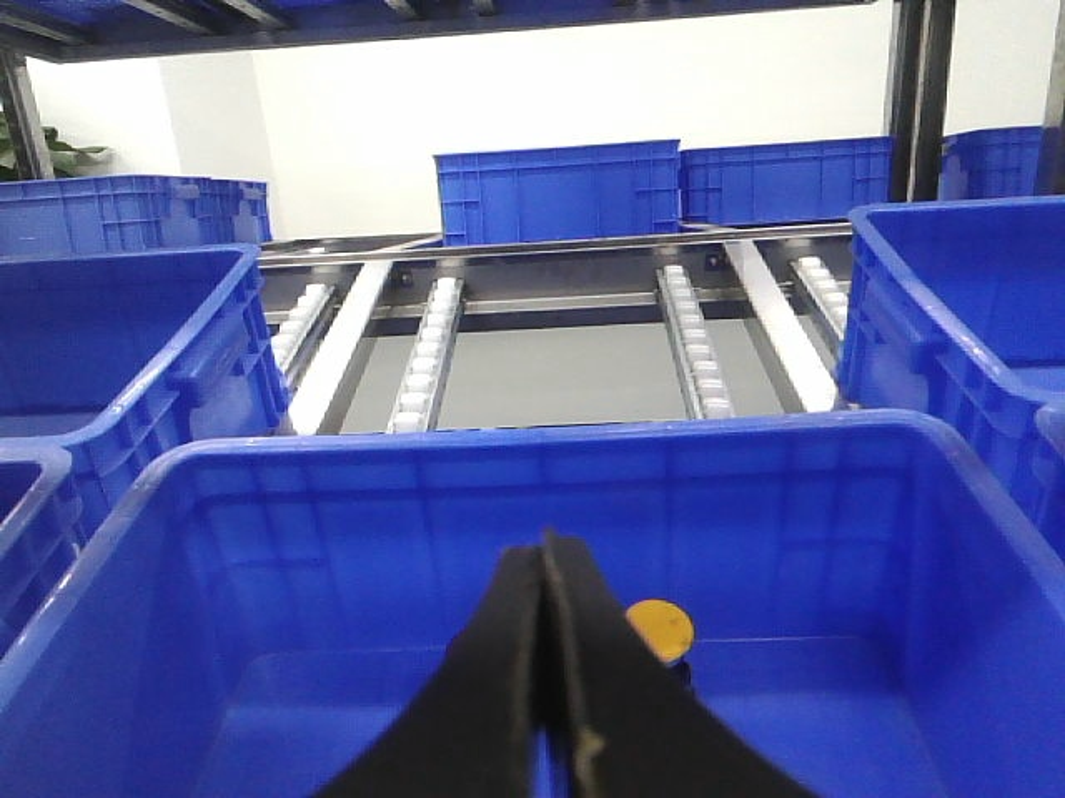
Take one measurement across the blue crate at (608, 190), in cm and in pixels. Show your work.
Physical span ≈ 42.0 cm
Opposite edges: (442, 201), (676, 186)
Apparent span = √((676 − 442)² + (201 − 186)²) = 234 px
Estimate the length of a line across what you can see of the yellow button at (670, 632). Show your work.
Physical span ≈ 3.5 cm
Opposite edges: (644, 600), (685, 652)
Apparent span = √((685 − 644)² + (652 − 600)²) = 66 px
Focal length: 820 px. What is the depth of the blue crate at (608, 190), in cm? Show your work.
Distance from the camera = focal length × physical span / apparent span = 820 × 42.0 / 234 = 147.2 cm
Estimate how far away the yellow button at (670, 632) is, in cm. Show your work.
Distance from the camera = focal length × physical span / apparent span = 820 × 3.5 / 66 = 43.5 cm
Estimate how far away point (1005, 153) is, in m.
1.795
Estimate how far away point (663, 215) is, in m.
1.474
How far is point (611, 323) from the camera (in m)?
1.133
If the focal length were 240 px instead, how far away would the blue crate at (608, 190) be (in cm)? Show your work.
Distance from the camera = focal length × physical span / apparent span = 240 × 42.0 / 234 = 43.1 cm
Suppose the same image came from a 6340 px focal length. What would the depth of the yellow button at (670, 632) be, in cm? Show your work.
Distance from the camera = focal length × physical span / apparent span = 6340 × 3.5 / 66 = 336.2 cm
